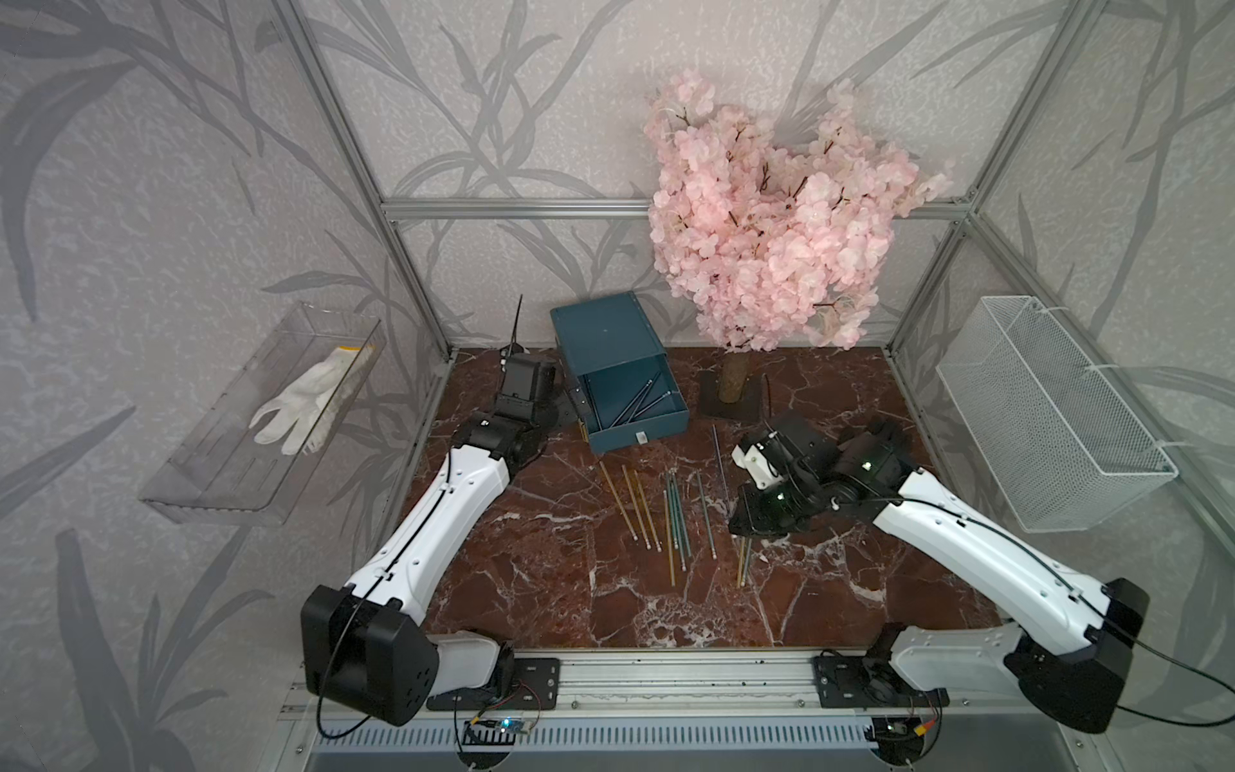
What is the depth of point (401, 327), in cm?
108.2
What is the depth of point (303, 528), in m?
0.787
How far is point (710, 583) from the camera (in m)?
0.856
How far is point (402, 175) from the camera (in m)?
0.924
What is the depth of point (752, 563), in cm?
87.5
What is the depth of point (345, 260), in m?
0.887
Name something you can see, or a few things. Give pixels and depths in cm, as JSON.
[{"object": "teal top drawer", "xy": [639, 403], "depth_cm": 91.3}, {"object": "green pencil beside yellow", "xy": [746, 573], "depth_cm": 86.3}, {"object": "white glove", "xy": [308, 410], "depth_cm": 68.5}, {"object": "green pencil bundle", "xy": [677, 510], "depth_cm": 93.7}, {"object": "yellow pencil", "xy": [744, 543], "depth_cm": 89.9}, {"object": "teal drawer cabinet", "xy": [628, 386], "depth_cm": 93.2}]
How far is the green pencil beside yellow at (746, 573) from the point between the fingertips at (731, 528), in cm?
20.7
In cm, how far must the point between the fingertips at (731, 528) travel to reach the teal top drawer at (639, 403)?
30.7
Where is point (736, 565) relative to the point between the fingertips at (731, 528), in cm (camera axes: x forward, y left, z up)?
16.3, -3.8, -11.7
